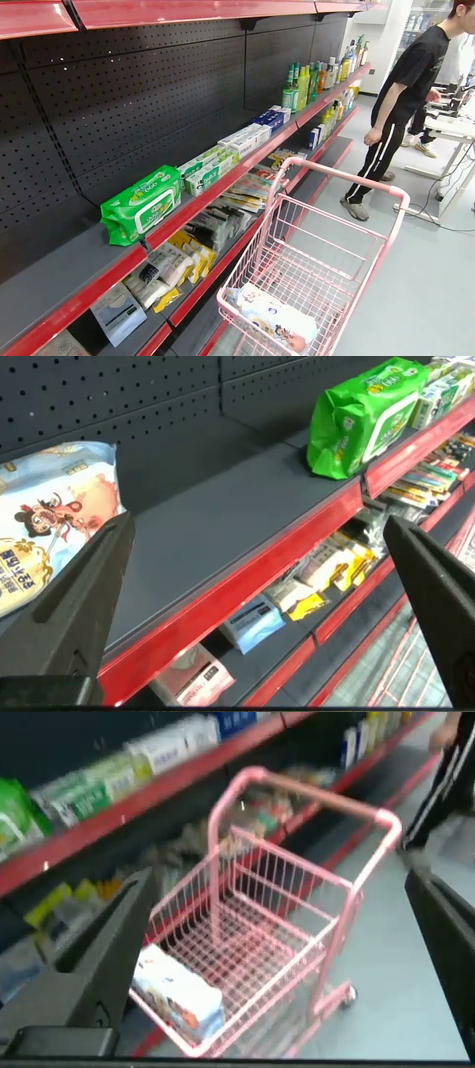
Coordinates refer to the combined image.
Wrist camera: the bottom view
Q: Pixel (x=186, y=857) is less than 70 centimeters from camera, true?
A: no
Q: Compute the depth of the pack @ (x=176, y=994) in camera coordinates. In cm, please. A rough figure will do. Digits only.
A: 65
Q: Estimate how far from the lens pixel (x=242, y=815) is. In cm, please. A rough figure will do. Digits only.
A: 129
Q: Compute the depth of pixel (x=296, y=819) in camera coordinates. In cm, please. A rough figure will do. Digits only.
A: 128
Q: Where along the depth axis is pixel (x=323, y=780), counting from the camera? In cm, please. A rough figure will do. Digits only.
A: 140
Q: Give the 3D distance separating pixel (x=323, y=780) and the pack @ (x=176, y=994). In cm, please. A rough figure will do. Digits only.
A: 113
